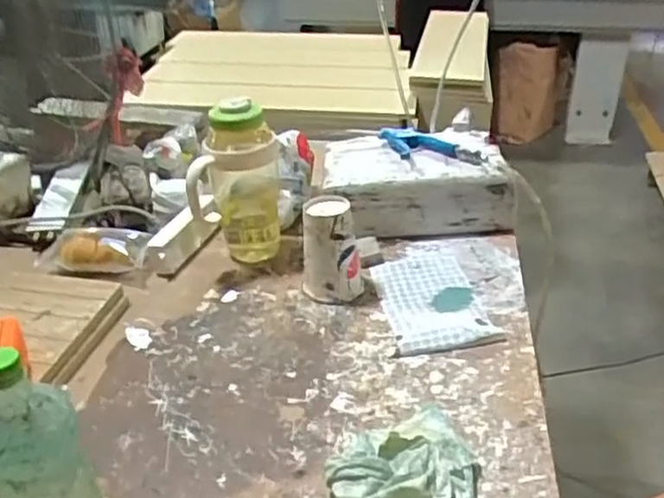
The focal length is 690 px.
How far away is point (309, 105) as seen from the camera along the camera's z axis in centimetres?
211.4

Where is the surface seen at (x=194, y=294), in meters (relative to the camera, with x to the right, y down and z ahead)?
(-0.207, 0.068, 1.041)

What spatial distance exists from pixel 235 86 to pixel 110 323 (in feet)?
4.996

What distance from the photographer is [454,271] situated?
99.0cm

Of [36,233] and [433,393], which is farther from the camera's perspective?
[36,233]

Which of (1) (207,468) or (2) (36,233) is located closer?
(1) (207,468)

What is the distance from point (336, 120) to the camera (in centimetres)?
213.5

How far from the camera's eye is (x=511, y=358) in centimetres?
80.5

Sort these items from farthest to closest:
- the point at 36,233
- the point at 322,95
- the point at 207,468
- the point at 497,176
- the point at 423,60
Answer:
the point at 423,60
the point at 322,95
the point at 36,233
the point at 497,176
the point at 207,468

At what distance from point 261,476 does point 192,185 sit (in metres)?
0.491

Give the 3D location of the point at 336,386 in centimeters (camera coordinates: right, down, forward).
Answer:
(0.5, 15.9, 79.8)

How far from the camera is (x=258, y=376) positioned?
0.828 metres

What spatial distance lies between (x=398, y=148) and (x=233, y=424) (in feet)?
1.850

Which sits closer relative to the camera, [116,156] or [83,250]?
[83,250]

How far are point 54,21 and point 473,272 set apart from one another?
89.0 cm

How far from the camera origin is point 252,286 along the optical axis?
1.028 m

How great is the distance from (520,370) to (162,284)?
0.550 m

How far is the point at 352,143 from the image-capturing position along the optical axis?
1.245 m

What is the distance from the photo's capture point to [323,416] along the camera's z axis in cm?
75.5

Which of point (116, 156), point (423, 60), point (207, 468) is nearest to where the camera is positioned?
point (207, 468)

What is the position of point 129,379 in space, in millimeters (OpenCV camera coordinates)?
(-249, 160, 850)

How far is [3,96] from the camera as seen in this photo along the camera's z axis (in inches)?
51.80

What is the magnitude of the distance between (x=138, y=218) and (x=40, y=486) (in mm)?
642
